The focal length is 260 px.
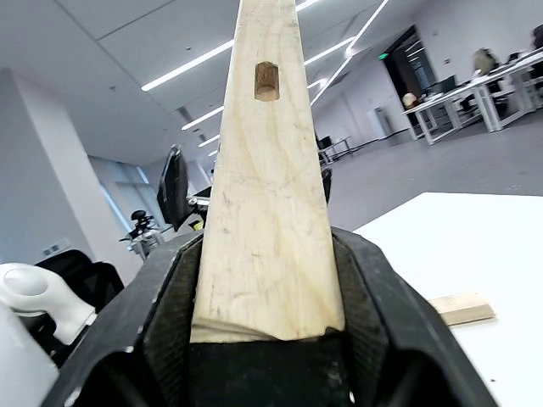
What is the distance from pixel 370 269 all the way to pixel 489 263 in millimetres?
449

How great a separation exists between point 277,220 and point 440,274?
17.61 inches

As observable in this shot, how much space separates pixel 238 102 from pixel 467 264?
46.7 cm

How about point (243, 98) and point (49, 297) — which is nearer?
point (243, 98)

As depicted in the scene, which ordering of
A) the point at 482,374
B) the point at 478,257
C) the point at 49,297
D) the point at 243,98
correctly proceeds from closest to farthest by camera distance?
the point at 243,98 → the point at 482,374 → the point at 49,297 → the point at 478,257

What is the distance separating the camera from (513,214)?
1.500ft

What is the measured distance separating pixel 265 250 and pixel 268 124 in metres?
0.049

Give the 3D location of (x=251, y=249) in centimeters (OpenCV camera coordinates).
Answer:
(-0.5, 0.9, 7.5)

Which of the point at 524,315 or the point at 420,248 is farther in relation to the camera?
the point at 420,248

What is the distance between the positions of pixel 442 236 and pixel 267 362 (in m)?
0.571

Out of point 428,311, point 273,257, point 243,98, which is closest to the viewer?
point 428,311

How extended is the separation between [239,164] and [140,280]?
0.048 meters

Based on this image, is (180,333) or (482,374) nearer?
(180,333)

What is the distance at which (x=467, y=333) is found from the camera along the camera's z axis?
0.302 meters

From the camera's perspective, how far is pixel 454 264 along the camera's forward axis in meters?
0.426

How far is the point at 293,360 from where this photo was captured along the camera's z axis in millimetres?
62

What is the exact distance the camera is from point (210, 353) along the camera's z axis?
0.062 metres

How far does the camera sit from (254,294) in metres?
0.068

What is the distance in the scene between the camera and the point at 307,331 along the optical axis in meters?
0.064

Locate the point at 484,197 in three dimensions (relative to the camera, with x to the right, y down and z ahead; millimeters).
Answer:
(473, -48, 566)

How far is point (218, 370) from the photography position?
0.061 m

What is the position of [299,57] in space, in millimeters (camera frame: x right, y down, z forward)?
(13, -69, 110)

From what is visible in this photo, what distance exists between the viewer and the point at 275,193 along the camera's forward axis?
0.274 feet
